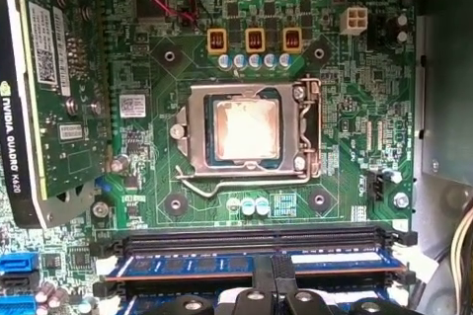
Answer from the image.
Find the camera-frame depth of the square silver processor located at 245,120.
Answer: 19.5 centimeters or so.
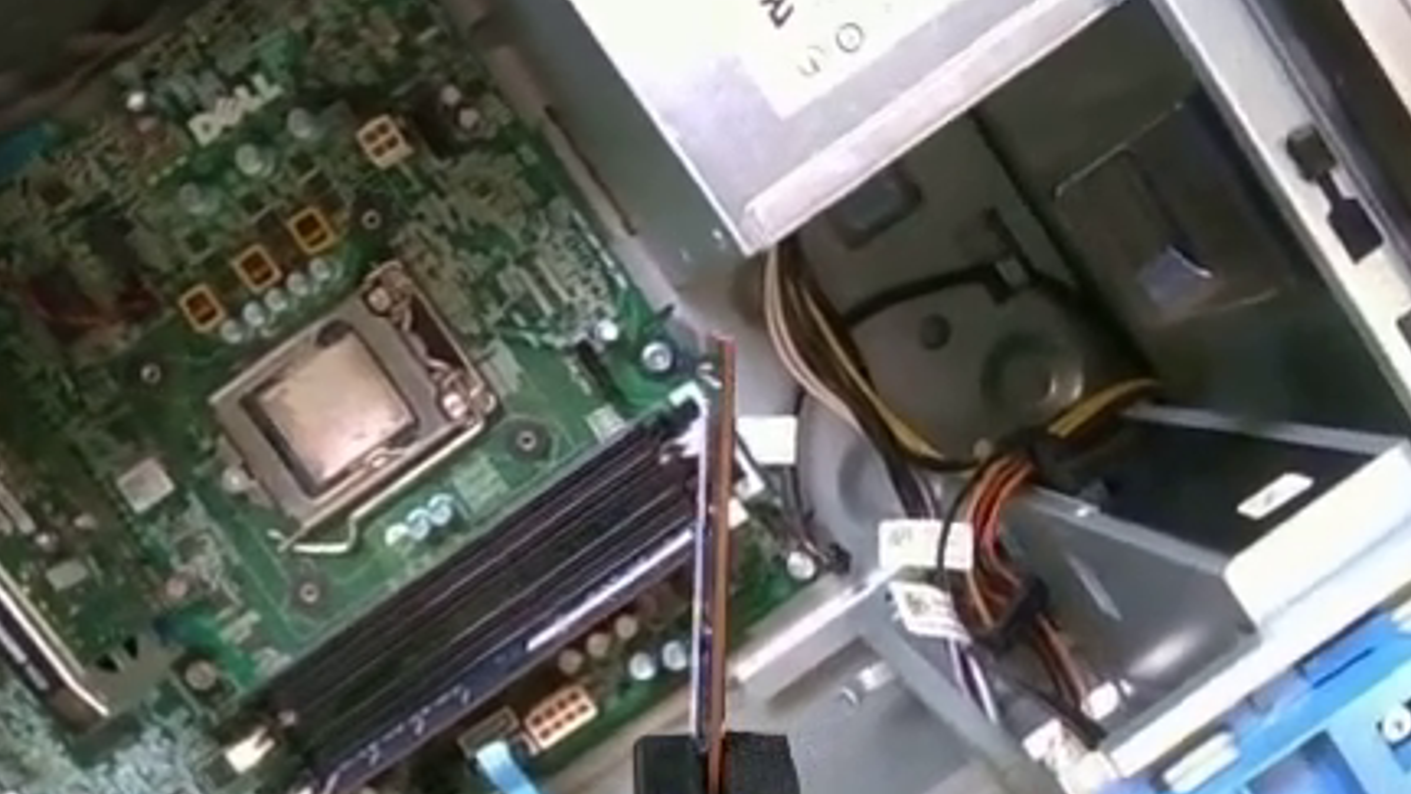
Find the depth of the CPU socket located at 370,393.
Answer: 35.8 centimeters or so.
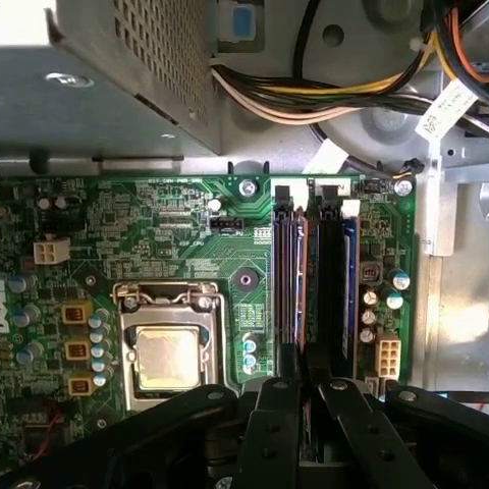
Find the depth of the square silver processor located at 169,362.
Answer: 19.5 centimeters or so.
